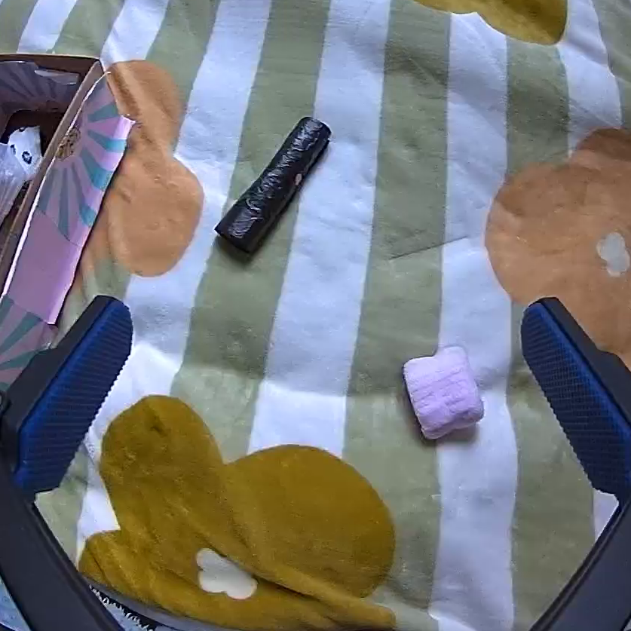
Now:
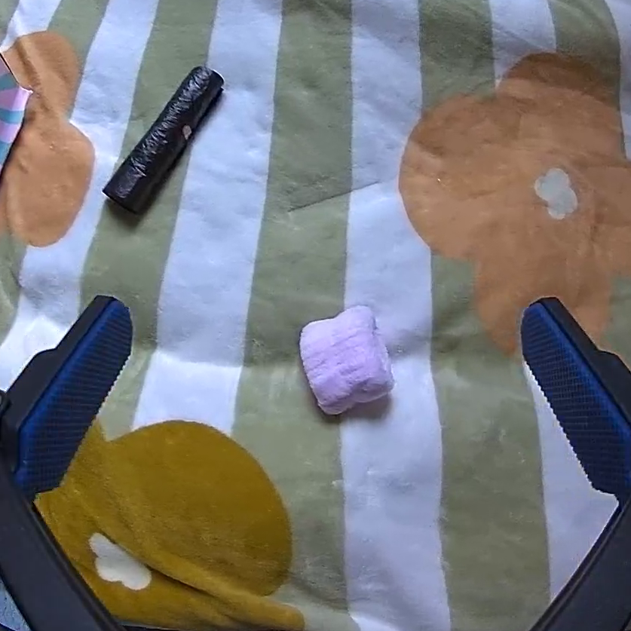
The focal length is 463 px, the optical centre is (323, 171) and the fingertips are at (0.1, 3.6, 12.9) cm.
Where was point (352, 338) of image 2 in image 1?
[456, 374]
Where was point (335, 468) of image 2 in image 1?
[434, 484]
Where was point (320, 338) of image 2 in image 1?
[426, 373]
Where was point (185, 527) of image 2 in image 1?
[298, 539]
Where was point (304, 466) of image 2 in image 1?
[408, 483]
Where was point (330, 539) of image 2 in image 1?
[426, 545]
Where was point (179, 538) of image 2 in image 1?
[291, 550]
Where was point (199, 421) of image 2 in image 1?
[312, 445]
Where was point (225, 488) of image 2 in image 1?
[337, 504]
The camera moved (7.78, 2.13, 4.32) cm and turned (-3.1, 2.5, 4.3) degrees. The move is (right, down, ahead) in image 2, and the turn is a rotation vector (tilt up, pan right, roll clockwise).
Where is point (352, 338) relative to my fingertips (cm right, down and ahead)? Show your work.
Same point in image 1: (456, 374)
Lens distortion: too large to triangulate
Depth by eye ≈ 28.4 cm
Right of the camera ≈ 1.8 cm
Down from the camera ≈ 10.8 cm
Offset = (right, down, depth) - fingertips = (1.8, 10.8, 28.4) - (0.1, 3.6, 12.9) = (1.7, 7.2, 15.5) cm
If I closed now, would that point be between the fingertips? no
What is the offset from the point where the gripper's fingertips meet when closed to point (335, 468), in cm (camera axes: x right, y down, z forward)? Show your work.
Same point in image 1: (434, 484)
Lens distortion: too large to triangulate
Depth by eye ≈ 24.9 cm
Right of the camera ≈ 0.8 cm
Down from the camera ≈ 18.8 cm
Offset = (right, down, depth) - fingertips = (0.8, 18.8, 24.9) - (0.1, 3.6, 12.9) = (0.7, 15.2, 12.0) cm
If I closed now, would that point be between the fingertips? no
